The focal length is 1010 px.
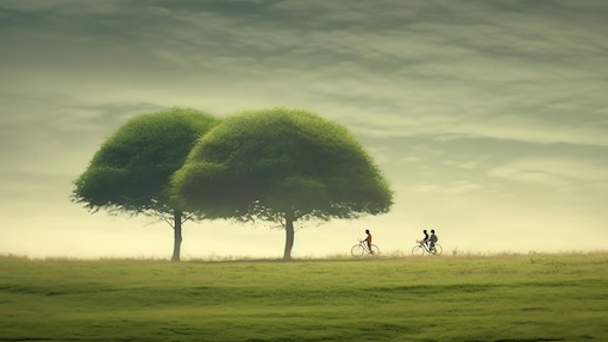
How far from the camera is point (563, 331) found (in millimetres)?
35183

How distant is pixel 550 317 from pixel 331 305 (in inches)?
355

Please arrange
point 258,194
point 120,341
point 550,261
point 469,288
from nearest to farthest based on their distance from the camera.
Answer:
point 120,341
point 469,288
point 550,261
point 258,194

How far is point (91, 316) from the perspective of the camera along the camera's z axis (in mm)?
39154

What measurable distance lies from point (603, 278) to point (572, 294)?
4.69m

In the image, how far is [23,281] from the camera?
4834cm

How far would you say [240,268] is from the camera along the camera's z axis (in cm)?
5578

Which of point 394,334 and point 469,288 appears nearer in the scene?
point 394,334

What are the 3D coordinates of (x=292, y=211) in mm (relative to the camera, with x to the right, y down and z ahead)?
(-924, 3138, 77903)

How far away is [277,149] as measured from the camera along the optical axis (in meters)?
78.7

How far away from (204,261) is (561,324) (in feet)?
119

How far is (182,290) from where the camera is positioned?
45.8m

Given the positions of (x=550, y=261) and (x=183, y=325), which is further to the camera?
(x=550, y=261)

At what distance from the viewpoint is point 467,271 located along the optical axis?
50993mm

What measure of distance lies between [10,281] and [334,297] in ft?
53.5

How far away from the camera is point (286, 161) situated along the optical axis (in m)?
77.7

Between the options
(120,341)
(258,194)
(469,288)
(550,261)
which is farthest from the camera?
(258,194)

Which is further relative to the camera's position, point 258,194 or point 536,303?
point 258,194

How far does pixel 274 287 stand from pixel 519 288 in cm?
1095

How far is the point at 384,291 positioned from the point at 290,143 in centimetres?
3602

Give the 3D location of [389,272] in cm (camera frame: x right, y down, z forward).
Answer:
(439, 518, 5151)

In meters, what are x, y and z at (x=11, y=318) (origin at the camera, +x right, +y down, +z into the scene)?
(-11.28, 5.68, 38.52)

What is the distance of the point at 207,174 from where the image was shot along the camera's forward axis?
7773cm
